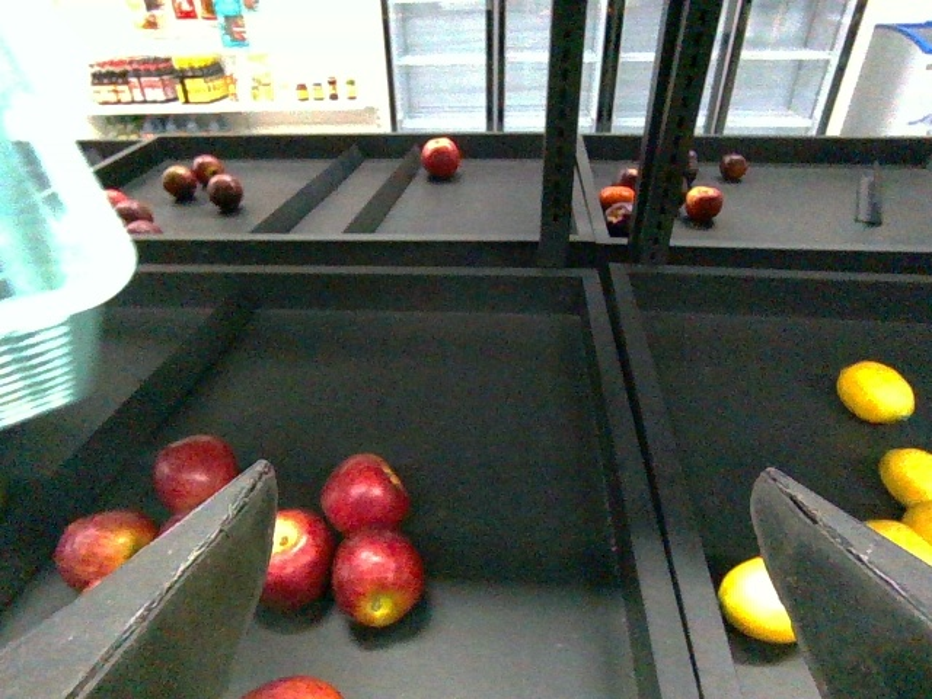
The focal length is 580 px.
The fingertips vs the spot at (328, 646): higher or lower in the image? Higher.
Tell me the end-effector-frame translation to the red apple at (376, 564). 0.083 meters to the left, 0.321 meters down, 0.254 meters forward.
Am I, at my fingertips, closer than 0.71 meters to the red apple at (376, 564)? Yes.
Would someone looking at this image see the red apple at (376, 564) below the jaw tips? Yes.
